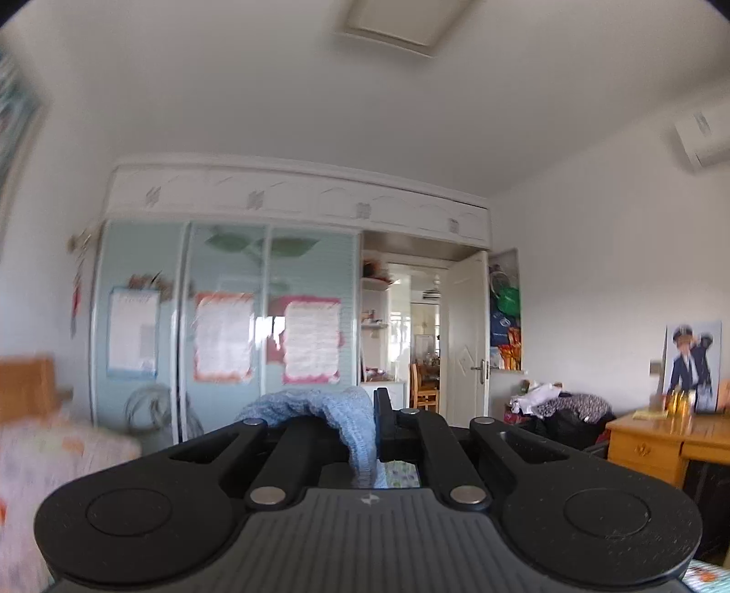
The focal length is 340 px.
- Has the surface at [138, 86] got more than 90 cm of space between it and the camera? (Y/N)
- Y
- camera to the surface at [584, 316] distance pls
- 209.1 cm
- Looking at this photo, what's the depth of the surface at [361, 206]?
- 272.3 cm
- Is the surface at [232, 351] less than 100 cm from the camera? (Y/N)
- N
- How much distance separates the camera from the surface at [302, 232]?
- 256.5 cm
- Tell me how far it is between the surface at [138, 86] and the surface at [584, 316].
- 329.6 cm
